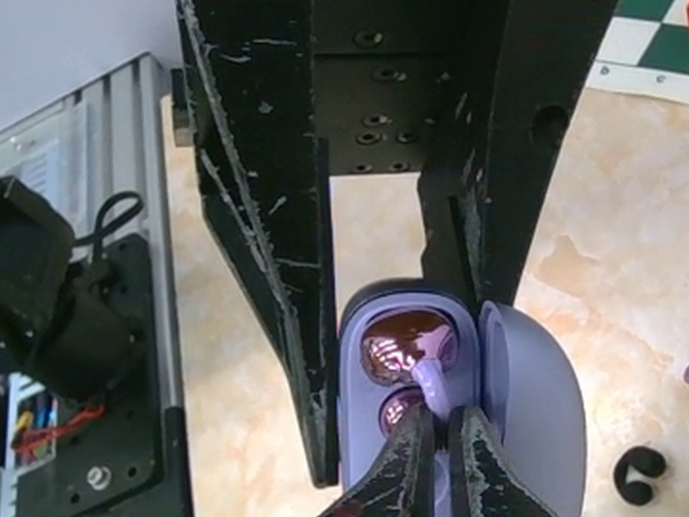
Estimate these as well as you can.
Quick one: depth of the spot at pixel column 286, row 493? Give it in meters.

Approx. 0.449 m

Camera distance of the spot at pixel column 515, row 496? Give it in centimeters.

Approx. 9.7 cm

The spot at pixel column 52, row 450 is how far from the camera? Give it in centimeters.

Approx. 53.7 cm

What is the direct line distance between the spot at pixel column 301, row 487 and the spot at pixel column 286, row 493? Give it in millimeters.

Approx. 9 mm

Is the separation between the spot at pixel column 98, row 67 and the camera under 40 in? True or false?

True

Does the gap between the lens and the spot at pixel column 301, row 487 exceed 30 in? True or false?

False

